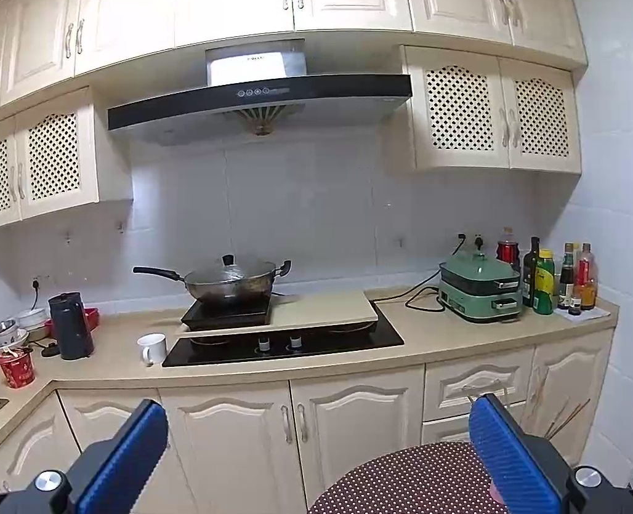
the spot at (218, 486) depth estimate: 108 cm
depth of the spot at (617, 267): 107 cm
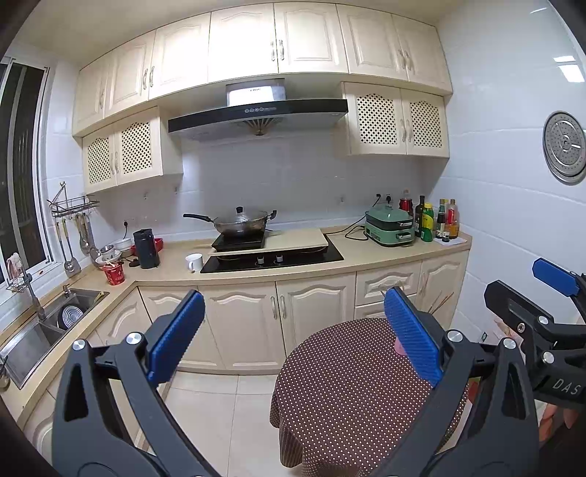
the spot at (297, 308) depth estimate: 109 cm
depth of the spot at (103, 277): 101 cm
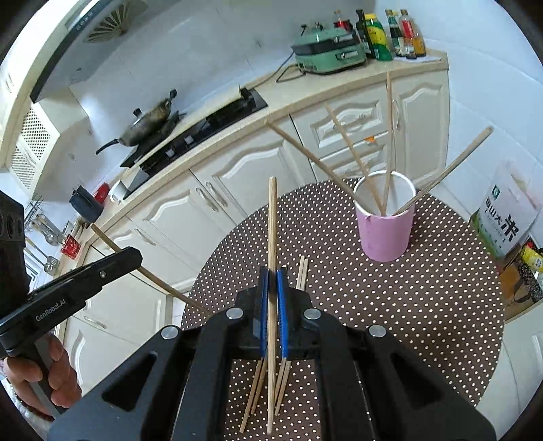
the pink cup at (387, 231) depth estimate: 22 cm
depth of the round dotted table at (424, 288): 22 cm
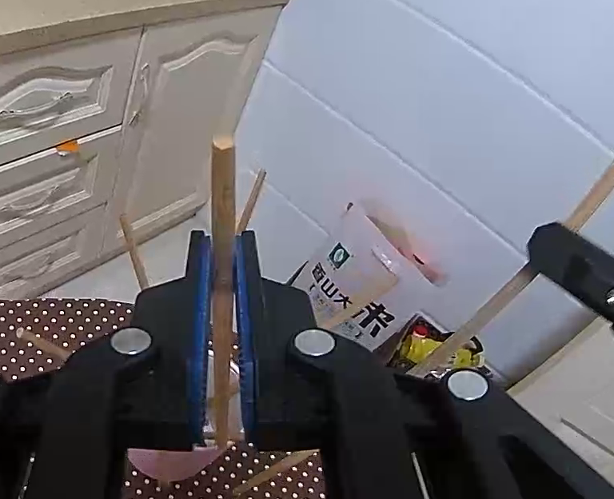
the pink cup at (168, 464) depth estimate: 34 cm
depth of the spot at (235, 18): 90 cm
